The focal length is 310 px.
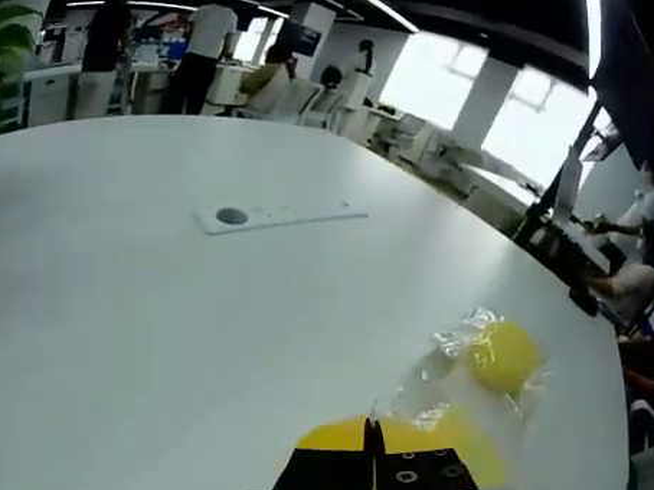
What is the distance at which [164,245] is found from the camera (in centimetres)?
28.5

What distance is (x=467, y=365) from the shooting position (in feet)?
0.86

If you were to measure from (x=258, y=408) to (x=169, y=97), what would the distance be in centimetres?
279.5

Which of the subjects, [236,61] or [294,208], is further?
[236,61]

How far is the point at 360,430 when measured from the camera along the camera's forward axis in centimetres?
8.9

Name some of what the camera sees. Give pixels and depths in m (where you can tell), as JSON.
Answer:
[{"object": "round disc", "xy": [232, 216], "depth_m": 0.373}, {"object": "square block", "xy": [474, 446]}, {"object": "round block", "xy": [499, 356], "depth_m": 0.237}]

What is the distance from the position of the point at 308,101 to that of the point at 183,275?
2389 millimetres

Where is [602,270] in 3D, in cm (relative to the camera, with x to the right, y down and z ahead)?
(75.9, 4.9, 58.9)

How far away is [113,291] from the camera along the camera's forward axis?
0.21 meters

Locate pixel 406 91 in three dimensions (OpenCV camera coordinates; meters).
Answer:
(1.381, -2.908, 5.070)

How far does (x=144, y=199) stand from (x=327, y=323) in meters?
0.28

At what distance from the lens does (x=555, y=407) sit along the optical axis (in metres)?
0.24

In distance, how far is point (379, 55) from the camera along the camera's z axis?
5.31 metres

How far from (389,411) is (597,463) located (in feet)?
0.89

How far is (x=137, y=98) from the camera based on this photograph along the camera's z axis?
2286 mm

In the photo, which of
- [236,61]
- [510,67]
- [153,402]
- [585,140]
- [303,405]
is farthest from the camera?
[236,61]

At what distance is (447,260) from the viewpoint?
470 mm

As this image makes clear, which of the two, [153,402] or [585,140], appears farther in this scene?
[585,140]
